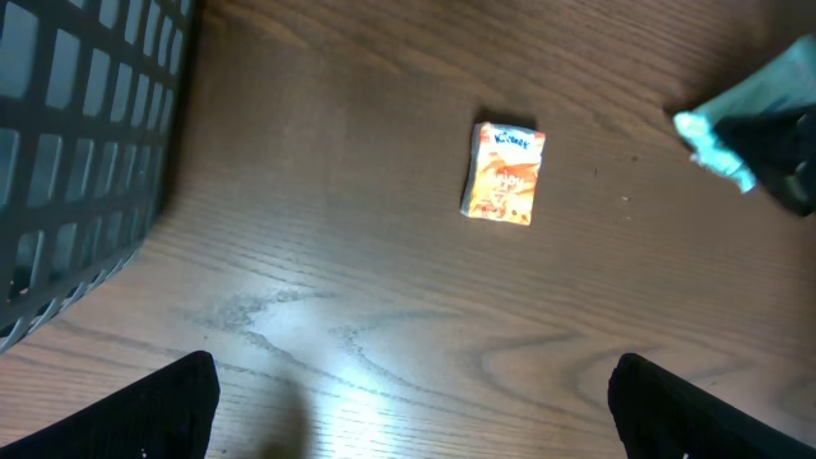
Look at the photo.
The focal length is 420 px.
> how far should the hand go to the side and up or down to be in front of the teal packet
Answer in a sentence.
Move the gripper 29.0 centimetres right and 3.0 centimetres up.
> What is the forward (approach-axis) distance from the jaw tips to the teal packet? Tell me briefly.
Looks like 27.0 centimetres.
